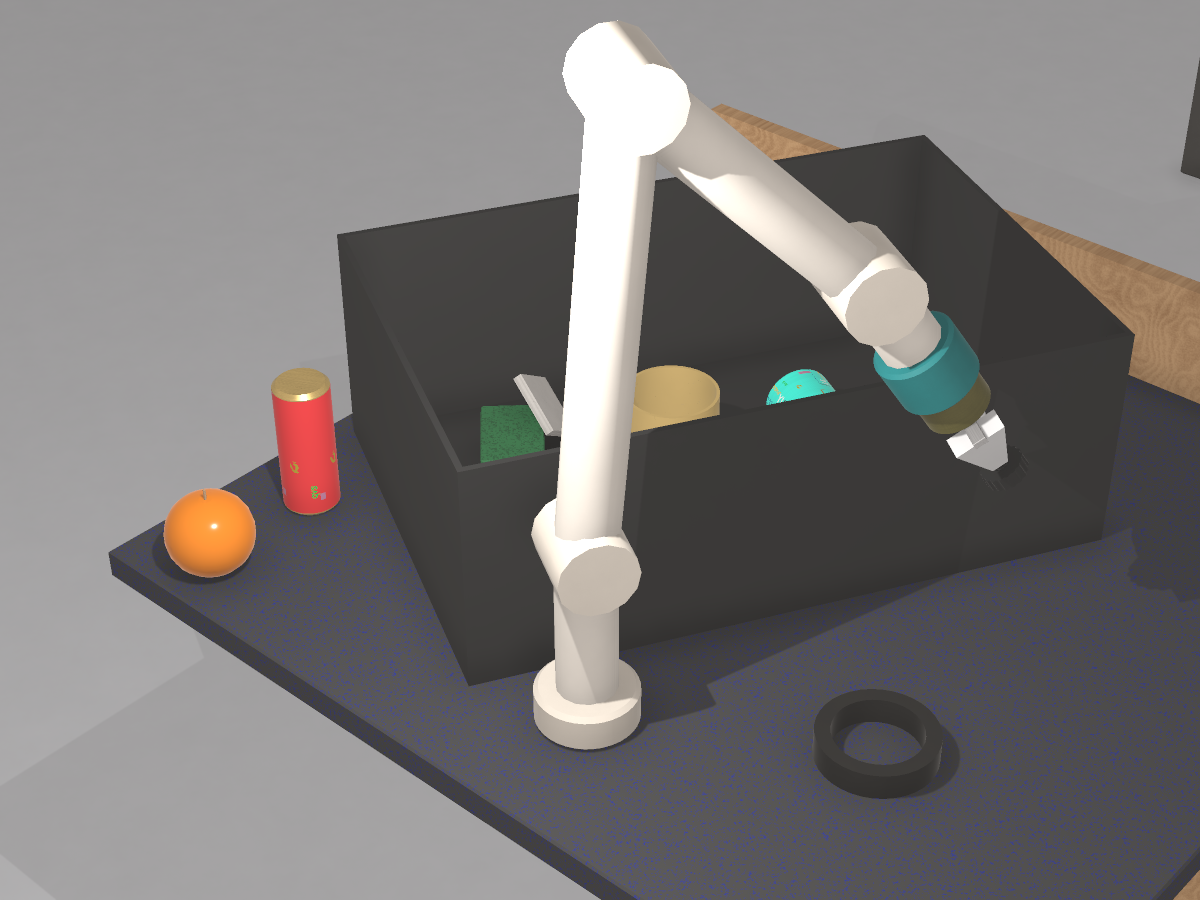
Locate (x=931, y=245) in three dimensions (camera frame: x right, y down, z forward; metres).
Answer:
(0.334, -0.206, 2.138)

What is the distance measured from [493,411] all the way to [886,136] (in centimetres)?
234.1

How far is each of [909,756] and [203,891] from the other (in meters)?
1.163

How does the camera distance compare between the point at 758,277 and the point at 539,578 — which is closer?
the point at 539,578

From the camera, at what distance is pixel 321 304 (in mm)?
3685

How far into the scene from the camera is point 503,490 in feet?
5.487

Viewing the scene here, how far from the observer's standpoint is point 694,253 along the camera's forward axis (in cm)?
209.6

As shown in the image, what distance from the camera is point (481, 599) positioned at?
5.664 feet

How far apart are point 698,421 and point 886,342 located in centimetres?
18.8

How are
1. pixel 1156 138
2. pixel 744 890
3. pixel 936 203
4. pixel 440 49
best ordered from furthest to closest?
pixel 440 49
pixel 1156 138
pixel 936 203
pixel 744 890

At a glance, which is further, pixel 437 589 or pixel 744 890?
pixel 437 589

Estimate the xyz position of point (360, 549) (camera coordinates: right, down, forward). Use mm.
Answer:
(-218, 90, 1928)

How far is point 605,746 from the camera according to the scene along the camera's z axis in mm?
1707

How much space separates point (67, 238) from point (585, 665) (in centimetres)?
246.7

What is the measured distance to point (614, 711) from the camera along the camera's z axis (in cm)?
169.6

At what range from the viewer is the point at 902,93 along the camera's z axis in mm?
4361

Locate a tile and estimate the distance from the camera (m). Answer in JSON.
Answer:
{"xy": [542, 402], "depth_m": 2.019}

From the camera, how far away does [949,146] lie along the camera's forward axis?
4.165m
